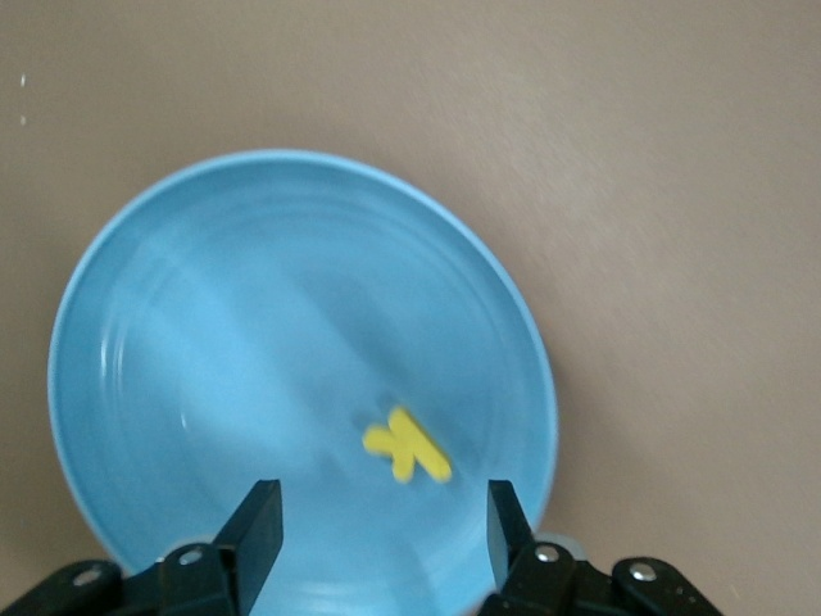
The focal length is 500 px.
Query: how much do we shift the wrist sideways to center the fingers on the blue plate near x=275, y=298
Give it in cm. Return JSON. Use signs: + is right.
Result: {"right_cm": -5}
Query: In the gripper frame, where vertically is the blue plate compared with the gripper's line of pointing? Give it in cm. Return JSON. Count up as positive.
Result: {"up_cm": 6}
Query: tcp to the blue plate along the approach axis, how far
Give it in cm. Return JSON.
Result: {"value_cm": 4}
